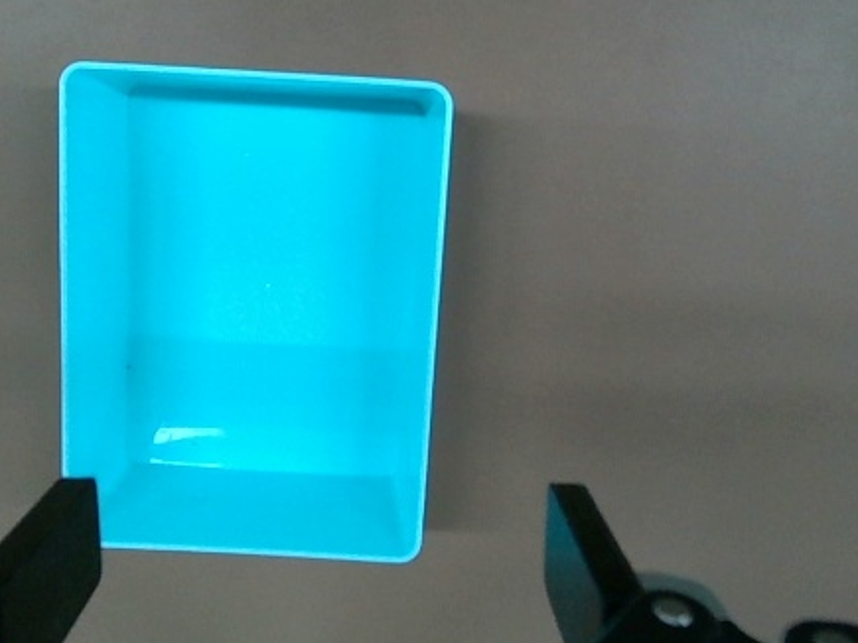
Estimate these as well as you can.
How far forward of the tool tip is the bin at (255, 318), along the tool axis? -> The bin at (255, 318): 15in.
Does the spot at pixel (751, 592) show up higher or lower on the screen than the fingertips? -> The spot at pixel (751, 592) is lower in the 2D image.
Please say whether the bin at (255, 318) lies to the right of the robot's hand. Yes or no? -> no
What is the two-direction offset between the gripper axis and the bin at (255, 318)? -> Shift 3in to the left and 2in down.
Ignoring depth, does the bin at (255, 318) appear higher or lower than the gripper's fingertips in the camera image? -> In the camera image, the bin at (255, 318) appears higher than the gripper's fingertips.
